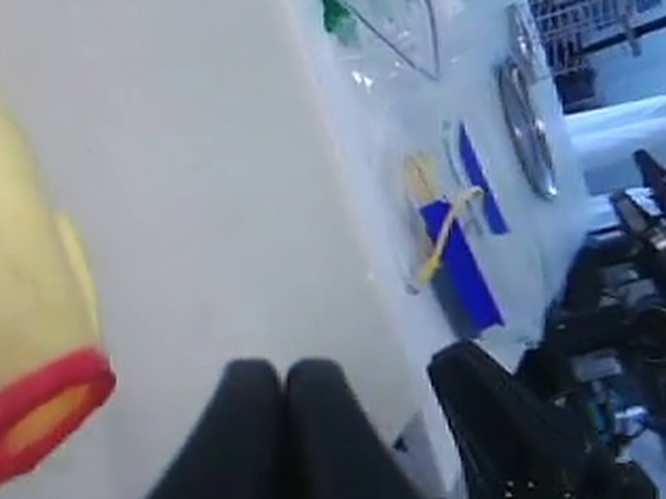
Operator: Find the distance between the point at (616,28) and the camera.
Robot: 145.4 inches
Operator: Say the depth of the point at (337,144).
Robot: 37.5 inches
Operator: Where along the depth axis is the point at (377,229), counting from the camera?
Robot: 38.8 inches
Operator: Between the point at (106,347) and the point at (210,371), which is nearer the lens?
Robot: the point at (106,347)
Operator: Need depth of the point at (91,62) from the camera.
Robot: 23.4 inches
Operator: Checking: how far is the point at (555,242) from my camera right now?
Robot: 68.9 inches
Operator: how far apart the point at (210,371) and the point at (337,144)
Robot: 14.7 inches
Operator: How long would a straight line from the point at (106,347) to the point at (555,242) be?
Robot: 51.5 inches
